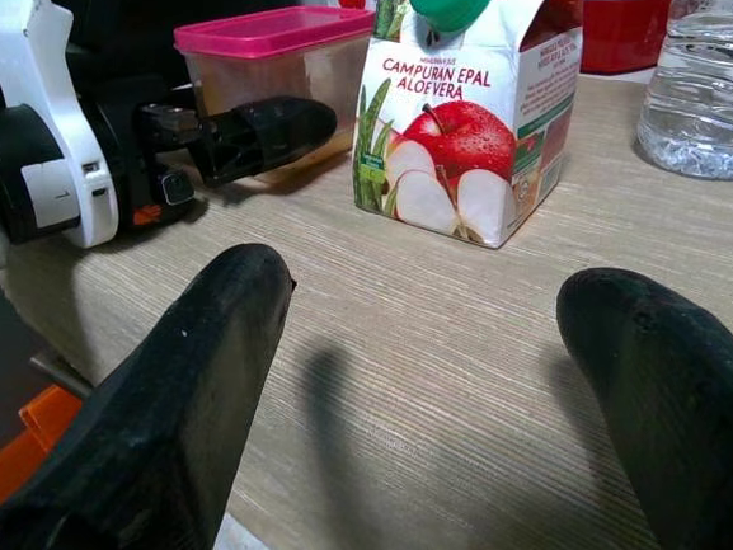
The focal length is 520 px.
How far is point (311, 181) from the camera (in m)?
0.246
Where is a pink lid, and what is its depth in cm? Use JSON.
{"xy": [249, 41], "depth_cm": 21.0}
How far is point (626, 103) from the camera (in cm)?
32.1
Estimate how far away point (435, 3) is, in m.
0.168
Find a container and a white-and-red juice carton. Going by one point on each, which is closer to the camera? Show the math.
Container: pixel (297, 51), depth ≈ 22.3 cm
White-and-red juice carton: pixel (466, 95), depth ≈ 16.9 cm
Depths: 16.9 < 22.3
Answer: white-and-red juice carton
